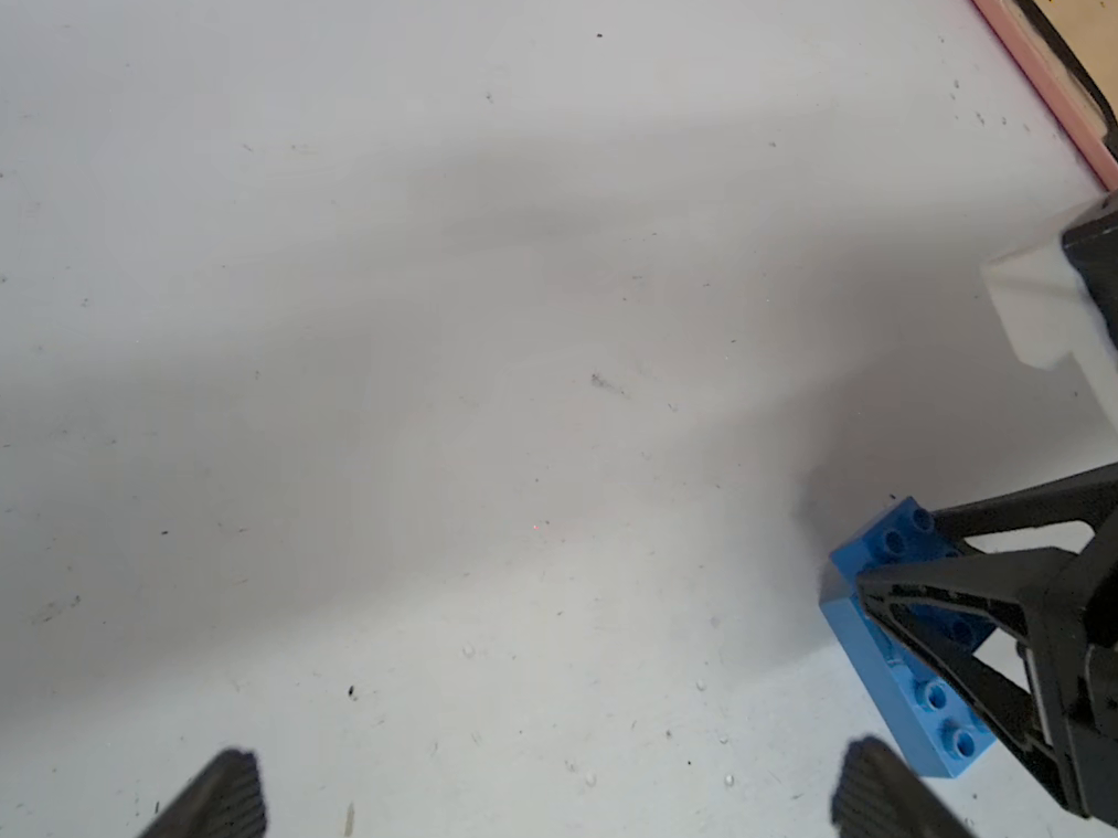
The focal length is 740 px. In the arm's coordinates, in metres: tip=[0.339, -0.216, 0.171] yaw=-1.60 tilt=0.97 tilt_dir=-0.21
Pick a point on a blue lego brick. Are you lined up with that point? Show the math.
Blue lego brick: at (940, 738)
Spot straight below the gripper: (412, 771)
Offset right in the image ≈ 0.166 m
Offset up in the image ≈ 0.009 m
Image right, in the arm's axes = (cos(yaw), sin(yaw)) = (cos(-1.60), sin(-1.60)) = (-0.029, -1.000)
Image up, in the arm's axes = (-sin(yaw), cos(yaw)) = (1.000, -0.029)
Move = offset right × image right + offset up × image up = 0.166 × (-0.029, -1.000) + 0.009 × (1.000, -0.029) = (0.004, -0.166) m
Goal = tip + move = (0.339, -0.216) + (0.004, -0.166) = (0.343, -0.382) m
Length of the move = √(0.004² + (-0.166)²) = 0.166 m
Lined up (within 0.02 m)? 0.166 ≥ 0.02, so no
